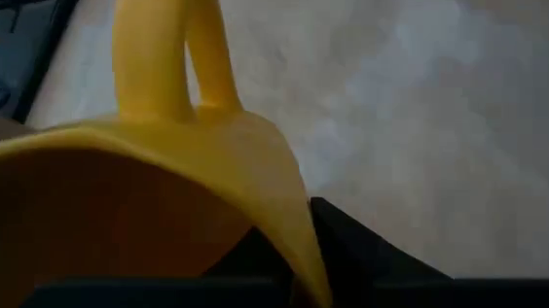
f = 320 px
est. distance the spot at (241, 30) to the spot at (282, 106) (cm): 11
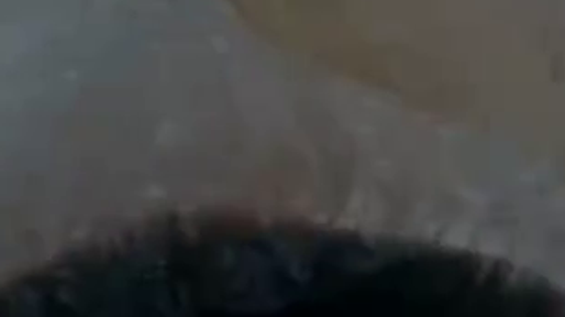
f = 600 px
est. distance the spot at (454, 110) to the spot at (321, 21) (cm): 3
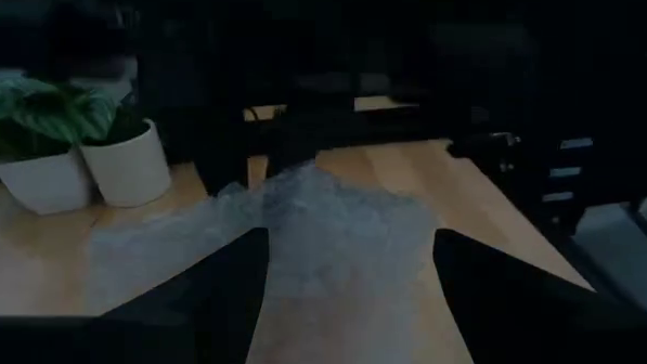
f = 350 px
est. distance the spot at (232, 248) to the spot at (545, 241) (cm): 30
